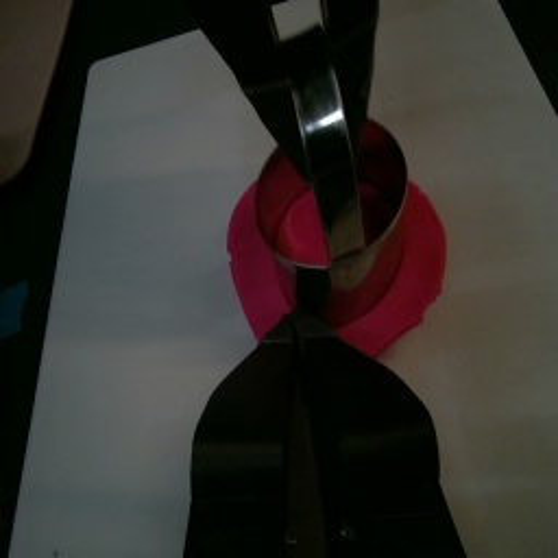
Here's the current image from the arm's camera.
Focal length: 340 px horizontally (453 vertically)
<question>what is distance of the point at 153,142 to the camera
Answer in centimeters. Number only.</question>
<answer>20.7</answer>
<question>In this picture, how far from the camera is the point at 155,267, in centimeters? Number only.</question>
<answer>17.7</answer>
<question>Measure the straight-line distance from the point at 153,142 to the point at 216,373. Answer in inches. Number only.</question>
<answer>4.7</answer>
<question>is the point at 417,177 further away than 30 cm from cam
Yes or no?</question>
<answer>no</answer>
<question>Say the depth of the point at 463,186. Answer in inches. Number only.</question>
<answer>6.4</answer>
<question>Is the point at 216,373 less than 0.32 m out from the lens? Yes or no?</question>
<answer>yes</answer>
